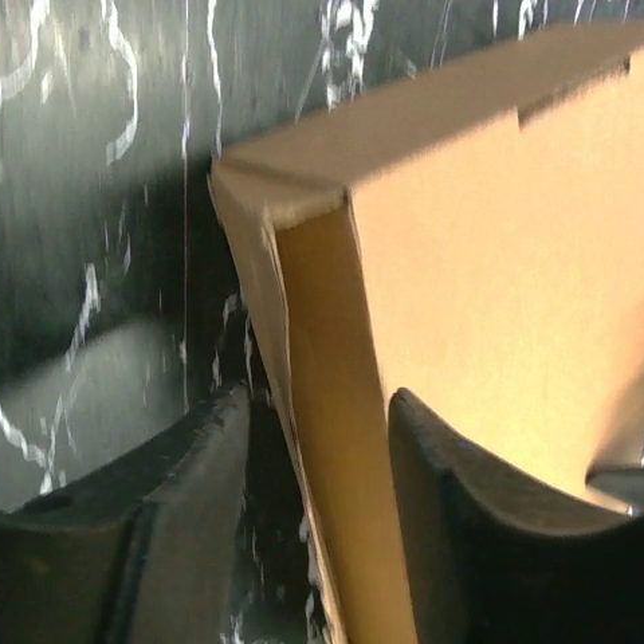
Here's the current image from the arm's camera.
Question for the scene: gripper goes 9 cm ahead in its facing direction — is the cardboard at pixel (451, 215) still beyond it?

No

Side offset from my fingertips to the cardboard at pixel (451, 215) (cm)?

3.5 cm right

